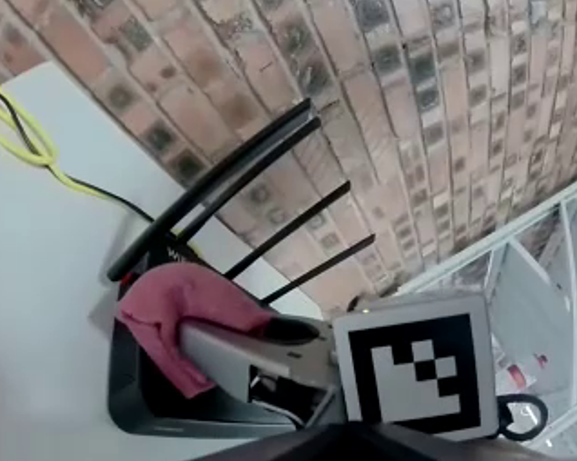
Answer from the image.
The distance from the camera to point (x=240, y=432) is 216 mm.
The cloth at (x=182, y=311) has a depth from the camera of 184 mm.
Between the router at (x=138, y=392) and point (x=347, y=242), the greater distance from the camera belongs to point (x=347, y=242).
